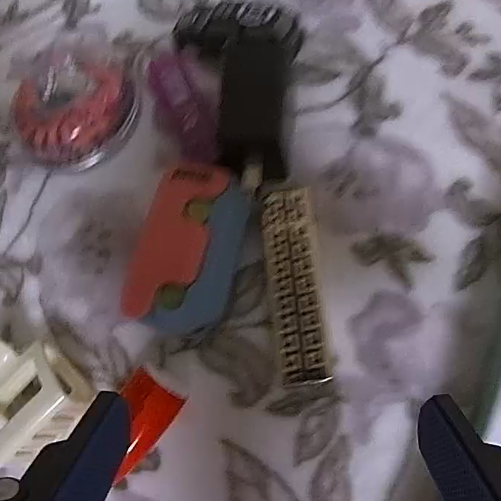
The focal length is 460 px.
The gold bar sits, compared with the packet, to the right in the photo.
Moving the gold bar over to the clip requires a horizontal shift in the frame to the left.
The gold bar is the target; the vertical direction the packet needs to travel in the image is up.
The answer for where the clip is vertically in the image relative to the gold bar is down.
